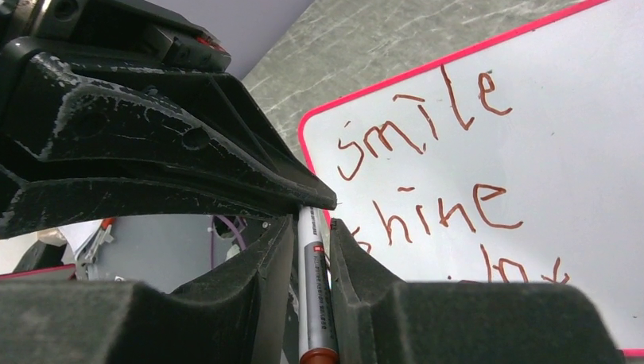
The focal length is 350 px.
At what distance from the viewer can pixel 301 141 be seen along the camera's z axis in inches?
14.31

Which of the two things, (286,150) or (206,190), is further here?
(286,150)

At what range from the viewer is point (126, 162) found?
0.351 feet

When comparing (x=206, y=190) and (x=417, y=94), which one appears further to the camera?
(x=417, y=94)

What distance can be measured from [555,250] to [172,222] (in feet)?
2.133

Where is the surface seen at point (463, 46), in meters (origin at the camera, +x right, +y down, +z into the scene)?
(0.200, -0.191, 0.481)

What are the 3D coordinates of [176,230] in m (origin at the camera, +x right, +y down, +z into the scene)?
(-0.292, 0.096, 0.690)

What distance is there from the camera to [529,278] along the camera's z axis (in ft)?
0.978

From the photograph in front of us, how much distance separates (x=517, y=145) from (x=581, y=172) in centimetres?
5.0

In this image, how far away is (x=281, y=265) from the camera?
0.109 meters

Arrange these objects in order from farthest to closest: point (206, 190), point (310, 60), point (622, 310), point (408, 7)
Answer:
point (310, 60) > point (408, 7) > point (622, 310) > point (206, 190)

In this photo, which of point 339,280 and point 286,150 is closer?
point 339,280

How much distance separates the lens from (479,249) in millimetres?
311

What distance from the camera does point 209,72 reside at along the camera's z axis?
139 millimetres

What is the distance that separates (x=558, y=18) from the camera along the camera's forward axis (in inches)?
9.77

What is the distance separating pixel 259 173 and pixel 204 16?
632 mm

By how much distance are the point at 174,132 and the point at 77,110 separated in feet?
0.093

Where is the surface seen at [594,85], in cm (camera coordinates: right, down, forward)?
(19.9, -7.1, 24.8)

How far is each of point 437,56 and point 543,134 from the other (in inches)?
10.69

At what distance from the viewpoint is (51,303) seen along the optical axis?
0.108 feet

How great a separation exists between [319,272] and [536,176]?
9.65 inches

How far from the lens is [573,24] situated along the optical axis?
245mm

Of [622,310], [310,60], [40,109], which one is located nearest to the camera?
[40,109]
